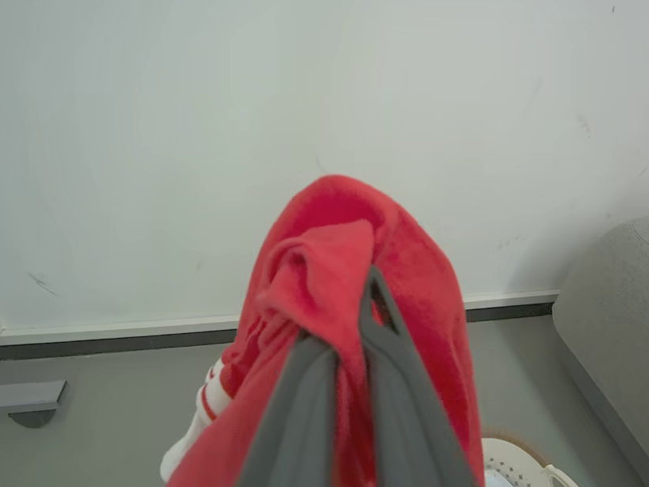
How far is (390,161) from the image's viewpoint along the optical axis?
23.73 inches

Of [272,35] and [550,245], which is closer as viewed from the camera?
[272,35]

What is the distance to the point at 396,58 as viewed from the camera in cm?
51.9

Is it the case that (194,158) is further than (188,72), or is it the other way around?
(194,158)

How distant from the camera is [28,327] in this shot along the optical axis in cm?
71.3

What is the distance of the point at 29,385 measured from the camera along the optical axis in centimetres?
61.6

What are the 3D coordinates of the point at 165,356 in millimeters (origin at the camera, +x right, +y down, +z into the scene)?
(-304, 217, 755)

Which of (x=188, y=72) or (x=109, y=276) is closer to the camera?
(x=188, y=72)

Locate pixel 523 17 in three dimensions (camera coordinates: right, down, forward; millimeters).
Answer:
(268, -304, 502)

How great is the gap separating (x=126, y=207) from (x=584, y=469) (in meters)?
0.818

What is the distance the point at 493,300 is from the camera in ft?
2.614

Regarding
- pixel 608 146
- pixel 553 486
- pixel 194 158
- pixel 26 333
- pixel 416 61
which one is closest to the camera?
pixel 553 486

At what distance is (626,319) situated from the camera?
522mm

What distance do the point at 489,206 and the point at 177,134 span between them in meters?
0.516

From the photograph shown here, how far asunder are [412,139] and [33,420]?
2.453ft

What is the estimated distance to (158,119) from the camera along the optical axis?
53.3 cm

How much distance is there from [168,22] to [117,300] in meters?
0.471

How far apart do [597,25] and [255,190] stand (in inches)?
21.51

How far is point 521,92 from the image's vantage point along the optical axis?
56.0 centimetres

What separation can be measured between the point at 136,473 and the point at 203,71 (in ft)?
1.911

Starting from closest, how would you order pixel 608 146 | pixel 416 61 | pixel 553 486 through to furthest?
pixel 553 486 < pixel 416 61 < pixel 608 146

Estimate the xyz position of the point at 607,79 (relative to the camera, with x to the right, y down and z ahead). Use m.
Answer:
(0.431, -0.251, 0.560)

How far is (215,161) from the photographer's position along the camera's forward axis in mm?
575
